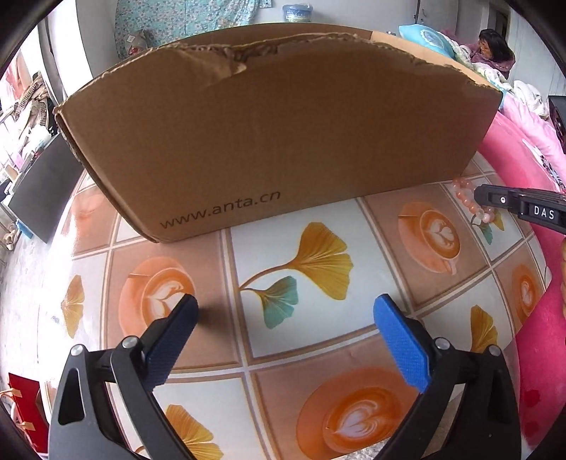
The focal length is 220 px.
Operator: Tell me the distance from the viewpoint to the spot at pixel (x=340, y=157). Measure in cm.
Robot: about 11.4 cm
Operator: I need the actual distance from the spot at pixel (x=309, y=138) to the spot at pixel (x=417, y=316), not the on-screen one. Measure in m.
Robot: about 0.117 m
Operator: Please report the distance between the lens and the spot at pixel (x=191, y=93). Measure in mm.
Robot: about 62 mm
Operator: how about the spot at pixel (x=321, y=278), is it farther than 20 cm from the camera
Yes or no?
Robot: no
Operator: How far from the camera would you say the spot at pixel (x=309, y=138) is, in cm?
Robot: about 9.8 cm
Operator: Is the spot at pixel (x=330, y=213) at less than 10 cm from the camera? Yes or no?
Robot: no
